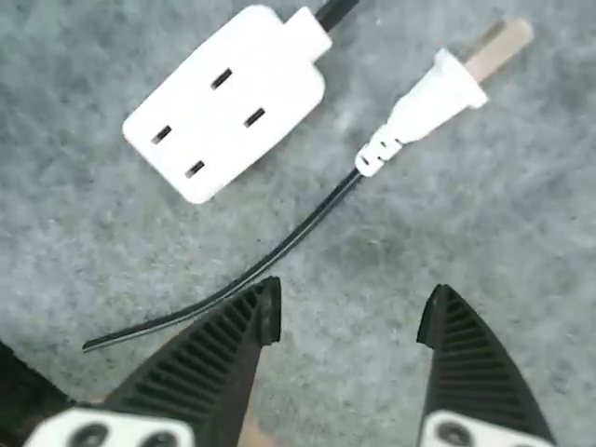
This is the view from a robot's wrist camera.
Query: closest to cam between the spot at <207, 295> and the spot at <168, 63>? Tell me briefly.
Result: The spot at <168, 63>, by the look of it.
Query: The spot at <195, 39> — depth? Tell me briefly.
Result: Estimated at 4.6 inches.
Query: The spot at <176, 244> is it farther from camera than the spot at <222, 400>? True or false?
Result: True
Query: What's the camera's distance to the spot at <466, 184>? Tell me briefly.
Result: It's 5.3 inches away.
